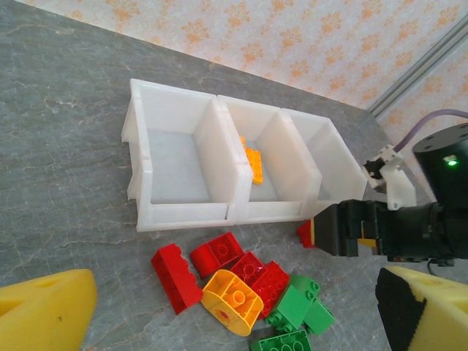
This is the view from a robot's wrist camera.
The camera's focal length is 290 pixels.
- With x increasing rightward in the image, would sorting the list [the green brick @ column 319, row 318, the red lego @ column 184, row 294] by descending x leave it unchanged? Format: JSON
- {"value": "yes"}
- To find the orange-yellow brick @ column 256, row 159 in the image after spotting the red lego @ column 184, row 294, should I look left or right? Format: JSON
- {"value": "right"}
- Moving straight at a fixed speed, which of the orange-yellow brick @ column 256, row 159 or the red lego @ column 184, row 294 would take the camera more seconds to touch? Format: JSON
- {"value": "the orange-yellow brick"}
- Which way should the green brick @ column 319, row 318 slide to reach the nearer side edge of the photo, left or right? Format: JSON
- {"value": "right"}
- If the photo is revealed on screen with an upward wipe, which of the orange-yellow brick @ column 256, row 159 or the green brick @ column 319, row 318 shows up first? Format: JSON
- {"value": "the green brick"}
